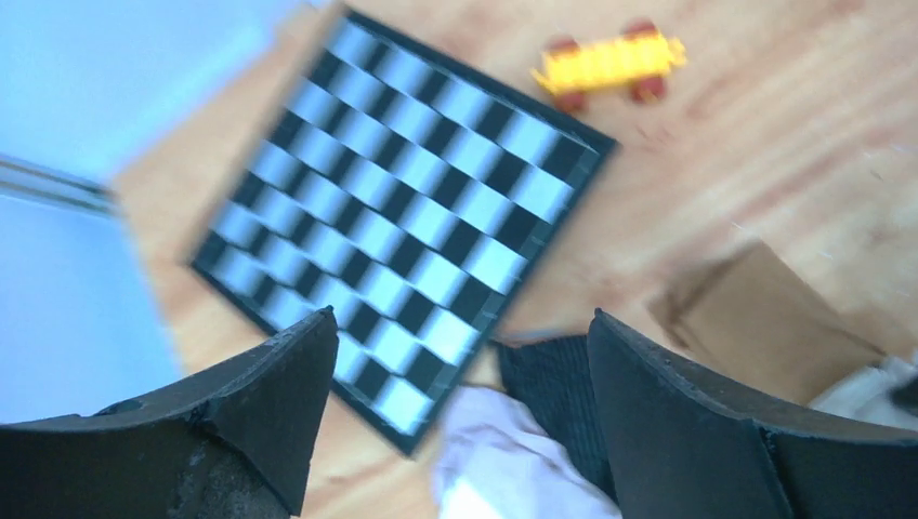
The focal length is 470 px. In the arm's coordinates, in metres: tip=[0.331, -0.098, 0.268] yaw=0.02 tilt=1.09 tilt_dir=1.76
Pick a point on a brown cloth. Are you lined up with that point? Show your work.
Brown cloth: pixel (741, 313)
Going straight down, the gripper lands at: (553, 336)
Error right in the image ≈ 0.140 m
Error up in the image ≈ 0.018 m
Image right, in the arm's axes = (cos(yaw), sin(yaw)) = (cos(0.02), sin(0.02)) = (1.000, 0.020)
Image up, in the arm's axes = (-sin(yaw), cos(yaw)) = (-0.020, 1.000)
Move = error right * image right + error up * image up = 0.140 * (1.000, 0.020) + 0.018 * (-0.020, 1.000) = (0.140, 0.021) m
Goal = tip + move = (0.331, -0.098) + (0.140, 0.021) = (0.471, -0.077) m
Length of the move = sqrt(0.140^2 + 0.021^2) = 0.142 m
Lined up (within 0.02 m)? 0.142 >= 0.02, so no
